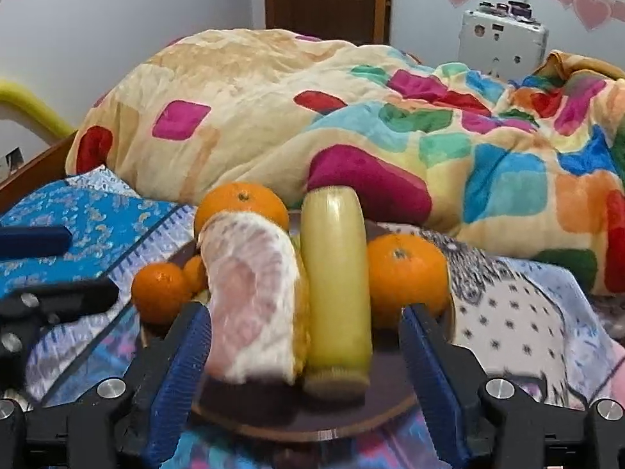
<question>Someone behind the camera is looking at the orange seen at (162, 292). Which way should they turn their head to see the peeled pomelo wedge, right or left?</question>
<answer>Right</answer>
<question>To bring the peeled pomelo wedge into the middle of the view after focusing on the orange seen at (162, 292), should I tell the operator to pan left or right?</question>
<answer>Right</answer>
